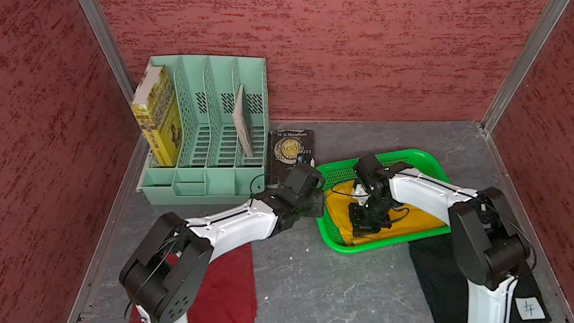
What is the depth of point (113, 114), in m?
1.076
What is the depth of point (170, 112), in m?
1.037
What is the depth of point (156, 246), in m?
0.496
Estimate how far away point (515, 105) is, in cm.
112.8
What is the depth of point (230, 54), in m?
1.062
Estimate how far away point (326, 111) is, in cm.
123.9
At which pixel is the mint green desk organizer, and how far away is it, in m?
(213, 168), 1.004 m
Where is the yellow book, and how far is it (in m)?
(155, 111), 0.949 m
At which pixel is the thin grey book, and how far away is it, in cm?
(241, 114), 99.9 cm
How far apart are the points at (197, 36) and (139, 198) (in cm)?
49.2
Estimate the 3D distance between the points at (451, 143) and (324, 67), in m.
0.490
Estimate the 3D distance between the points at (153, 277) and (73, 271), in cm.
55.5
